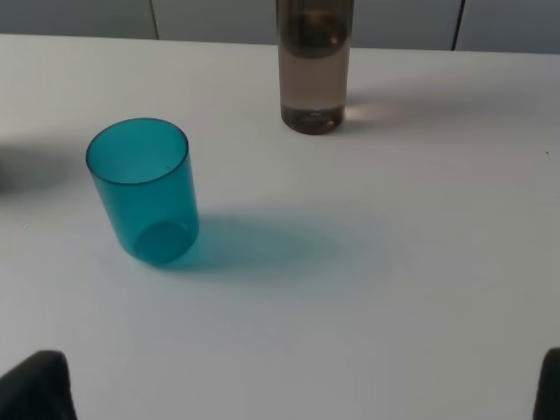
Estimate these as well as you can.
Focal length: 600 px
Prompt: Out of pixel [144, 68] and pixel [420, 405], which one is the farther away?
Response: pixel [144, 68]

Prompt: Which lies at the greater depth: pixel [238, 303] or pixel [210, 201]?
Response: pixel [210, 201]

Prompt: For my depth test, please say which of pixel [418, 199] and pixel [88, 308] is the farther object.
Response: pixel [418, 199]

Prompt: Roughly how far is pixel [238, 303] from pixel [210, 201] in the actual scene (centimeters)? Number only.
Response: 10.7

